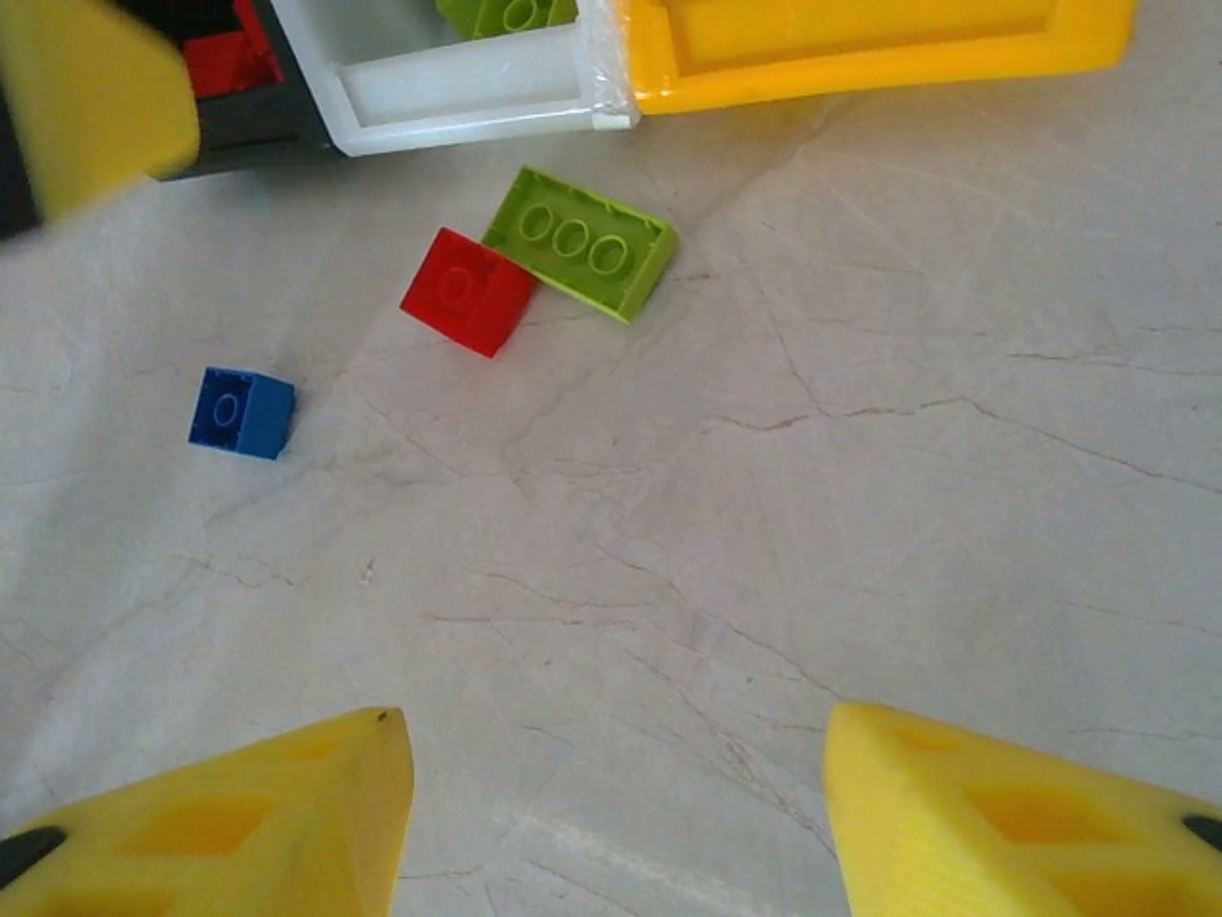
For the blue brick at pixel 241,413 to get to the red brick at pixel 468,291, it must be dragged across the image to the right.
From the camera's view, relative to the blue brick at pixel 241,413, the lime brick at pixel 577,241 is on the right.
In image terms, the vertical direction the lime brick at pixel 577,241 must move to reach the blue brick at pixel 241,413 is down.
